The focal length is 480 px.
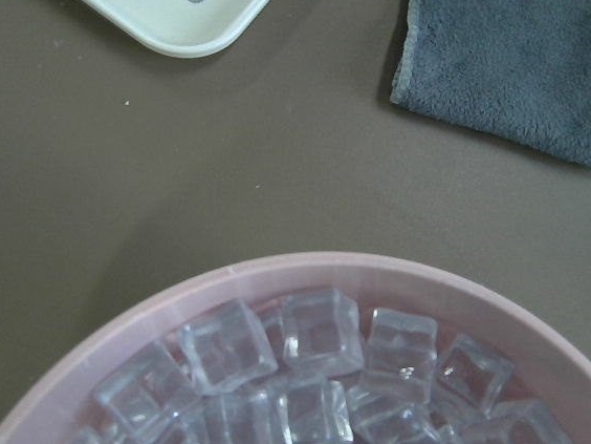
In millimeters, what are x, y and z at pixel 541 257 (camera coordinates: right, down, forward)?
(123, 18, 244)

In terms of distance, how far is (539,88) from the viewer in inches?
9.80

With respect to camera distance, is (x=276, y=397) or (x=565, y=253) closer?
(x=276, y=397)

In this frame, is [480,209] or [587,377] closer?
[587,377]

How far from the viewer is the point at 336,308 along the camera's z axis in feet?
0.51

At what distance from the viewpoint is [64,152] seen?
228mm

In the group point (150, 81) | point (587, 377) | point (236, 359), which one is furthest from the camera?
point (150, 81)

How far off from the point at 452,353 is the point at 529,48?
0.18 m

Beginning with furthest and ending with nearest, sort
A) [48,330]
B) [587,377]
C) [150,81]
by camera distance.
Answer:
1. [150,81]
2. [48,330]
3. [587,377]

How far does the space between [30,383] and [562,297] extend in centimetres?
25.0

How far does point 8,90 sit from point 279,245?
149 mm

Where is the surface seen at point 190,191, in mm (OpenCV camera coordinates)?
(-50, -15, 231)

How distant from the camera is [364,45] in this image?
25.5cm

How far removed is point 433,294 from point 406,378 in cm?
3.3

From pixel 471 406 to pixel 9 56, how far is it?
0.25 meters

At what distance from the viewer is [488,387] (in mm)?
160

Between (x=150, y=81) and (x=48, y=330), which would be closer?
(x=48, y=330)

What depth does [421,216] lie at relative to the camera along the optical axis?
0.791 feet

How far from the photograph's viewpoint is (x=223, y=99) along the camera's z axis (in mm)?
241

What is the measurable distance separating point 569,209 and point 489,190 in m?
0.04

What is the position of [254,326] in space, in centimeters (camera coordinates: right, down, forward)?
(-1.3, 3.4, 15.6)

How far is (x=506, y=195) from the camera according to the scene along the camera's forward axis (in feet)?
0.81

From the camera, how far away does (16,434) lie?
116 millimetres
